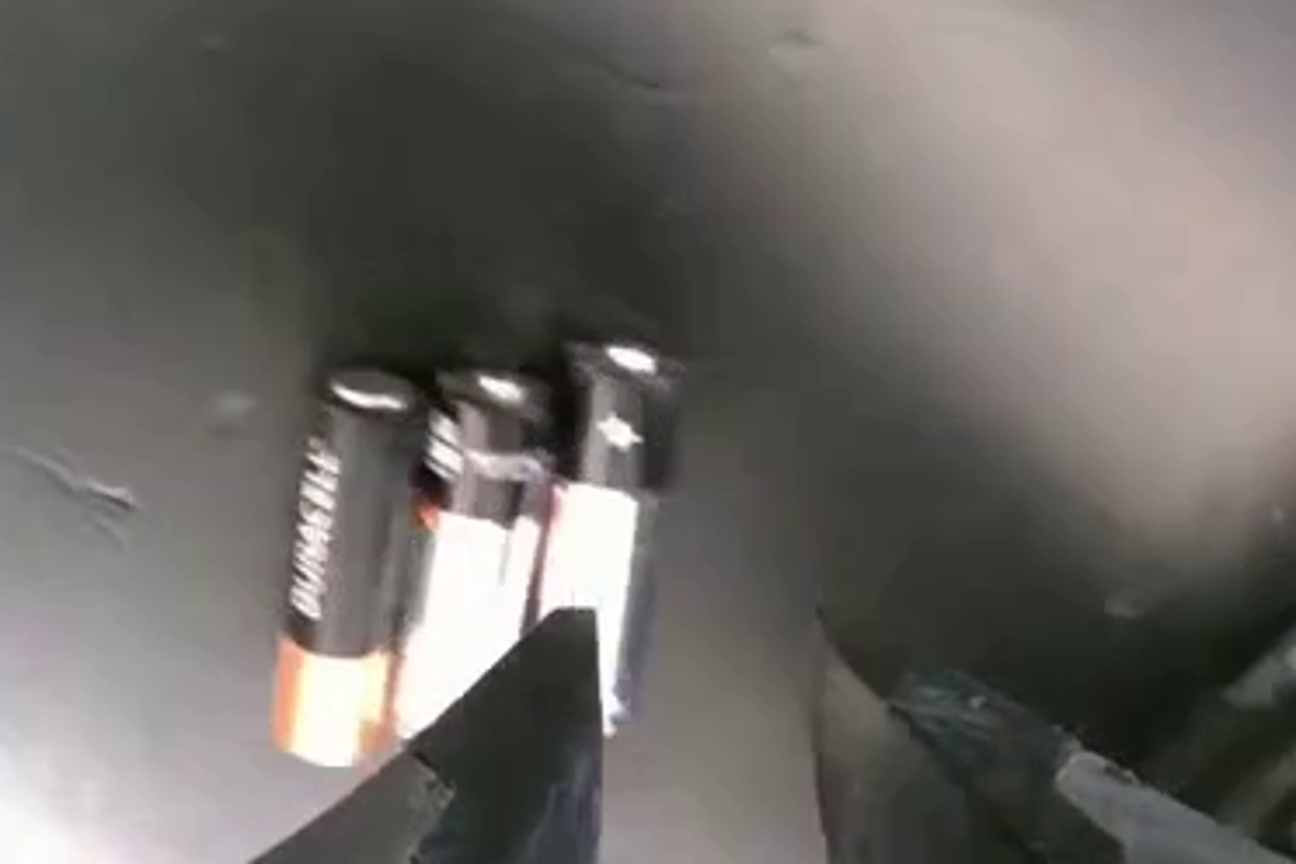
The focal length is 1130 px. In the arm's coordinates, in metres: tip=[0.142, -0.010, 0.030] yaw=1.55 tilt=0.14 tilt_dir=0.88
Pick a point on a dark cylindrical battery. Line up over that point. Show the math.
Dark cylindrical battery: pixel (492, 412)
Going straight down, the gripper lands at: (651, 543)
Offset right in the picture ≈ -0.017 m
Offset up in the picture ≈ 0.016 m
Picture right, in the arm's axes = (cos(yaw), sin(yaw)) = (cos(1.55), sin(1.55)) = (0.021, 1.000)
Picture up, in the arm's axes = (-sin(yaw), cos(yaw)) = (-1.000, 0.021)
Move = offset right · picture right + offset up · picture up = -0.017 · (0.021, 1.000) + 0.016 · (-1.000, 0.021) = (-0.016, -0.017) m
Target = tip + move = (0.142, -0.010) + (-0.016, -0.017) = (0.126, -0.027) m
Distance to move = √((-0.016)² + (-0.017)²) = 0.023 m
Lined up before the move (within 0.02 m)? 0.023 ≥ 0.02, so no
